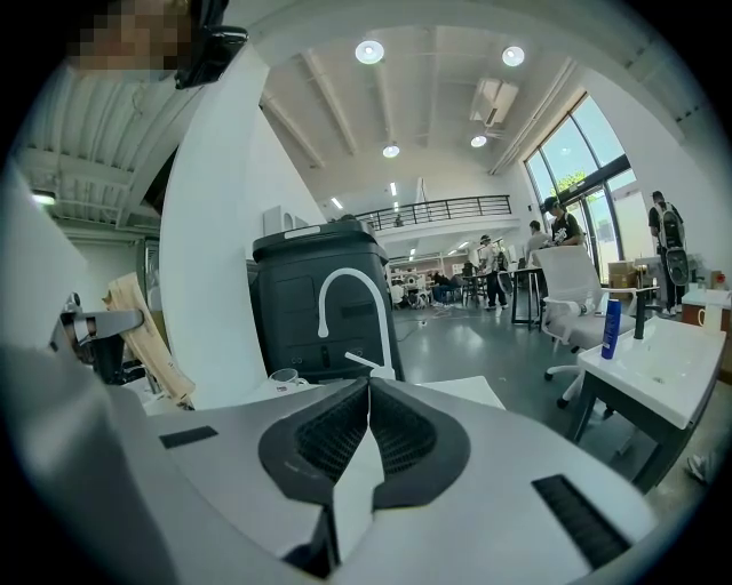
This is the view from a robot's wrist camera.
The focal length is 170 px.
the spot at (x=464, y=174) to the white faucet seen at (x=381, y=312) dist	6.72 m.
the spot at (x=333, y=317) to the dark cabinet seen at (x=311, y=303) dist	0.09 m.
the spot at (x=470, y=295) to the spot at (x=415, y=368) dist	3.28 m.
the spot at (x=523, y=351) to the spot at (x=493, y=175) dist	6.27 m.
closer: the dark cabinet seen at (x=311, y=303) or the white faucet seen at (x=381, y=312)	The white faucet.
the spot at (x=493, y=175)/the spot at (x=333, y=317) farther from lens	The spot at (x=493, y=175).
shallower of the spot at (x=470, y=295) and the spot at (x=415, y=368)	The spot at (x=415, y=368).
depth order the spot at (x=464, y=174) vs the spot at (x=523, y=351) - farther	The spot at (x=464, y=174).
